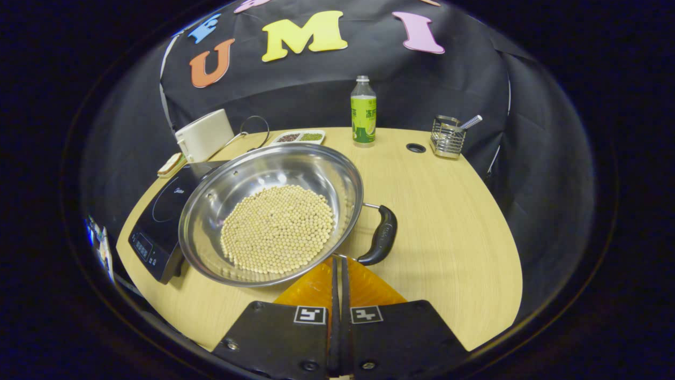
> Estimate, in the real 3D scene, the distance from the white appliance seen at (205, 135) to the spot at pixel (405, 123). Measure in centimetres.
About 77.9 cm
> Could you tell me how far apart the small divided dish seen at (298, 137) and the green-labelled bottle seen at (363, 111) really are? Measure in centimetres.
About 22.8 cm
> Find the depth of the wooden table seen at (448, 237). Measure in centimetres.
About 20.9 cm
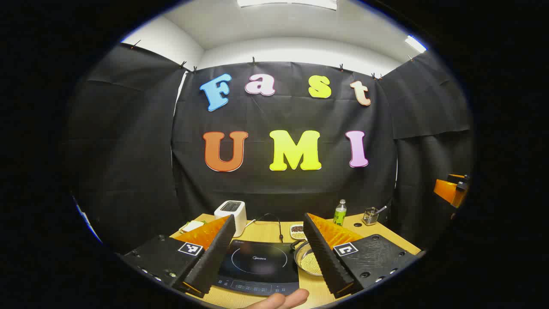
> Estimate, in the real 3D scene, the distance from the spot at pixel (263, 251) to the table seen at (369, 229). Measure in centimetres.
About 52.9 cm
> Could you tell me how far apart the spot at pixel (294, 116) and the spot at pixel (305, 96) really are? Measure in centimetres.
About 21.5 cm
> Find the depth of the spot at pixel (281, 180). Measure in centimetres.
About 82.8 cm
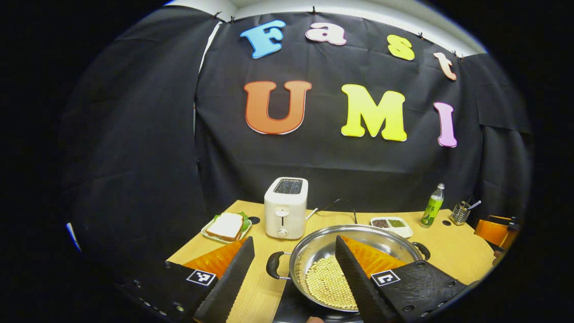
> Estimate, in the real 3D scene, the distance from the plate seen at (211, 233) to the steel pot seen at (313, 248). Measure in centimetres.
About 27.3 cm
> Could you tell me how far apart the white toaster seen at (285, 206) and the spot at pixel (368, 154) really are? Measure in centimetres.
About 46.6 cm
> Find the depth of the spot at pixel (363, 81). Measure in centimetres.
About 62.2 cm
